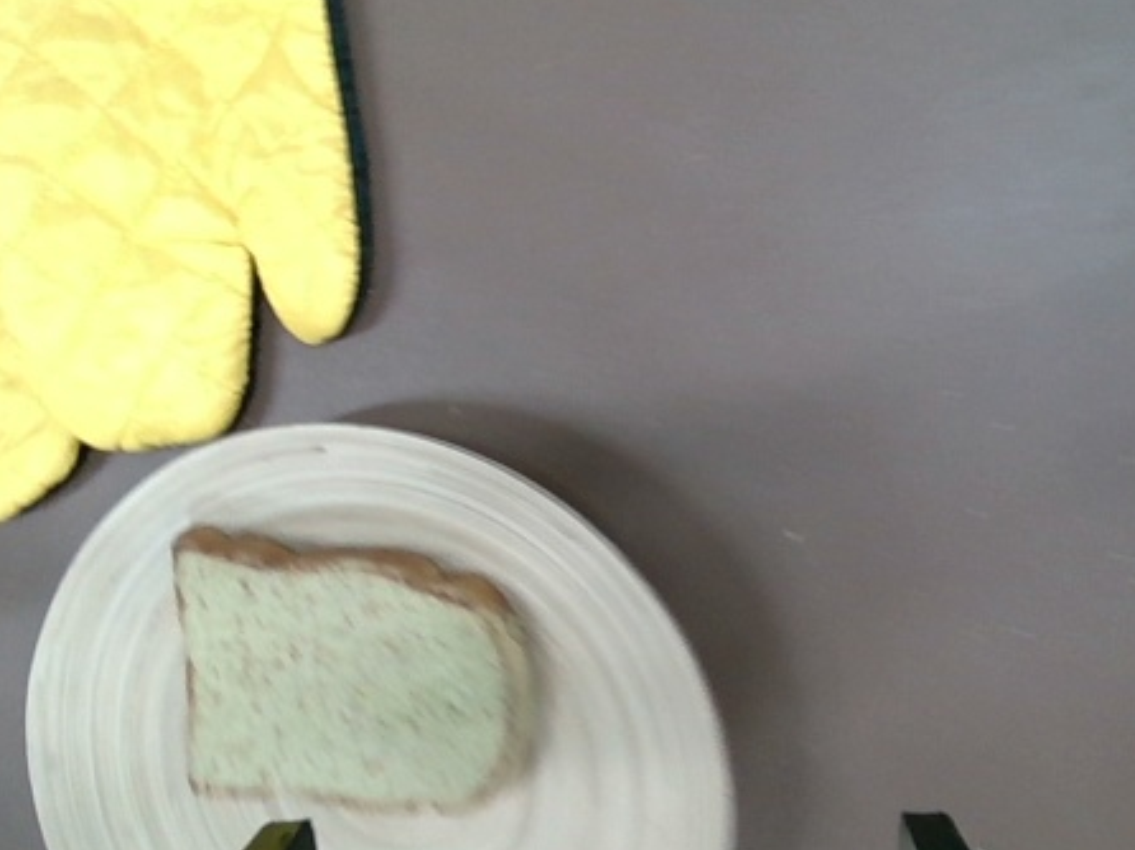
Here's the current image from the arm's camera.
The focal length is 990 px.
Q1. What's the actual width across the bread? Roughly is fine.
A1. It measures about 14 centimeters.

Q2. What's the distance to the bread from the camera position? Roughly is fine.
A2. It's 40 centimeters away.

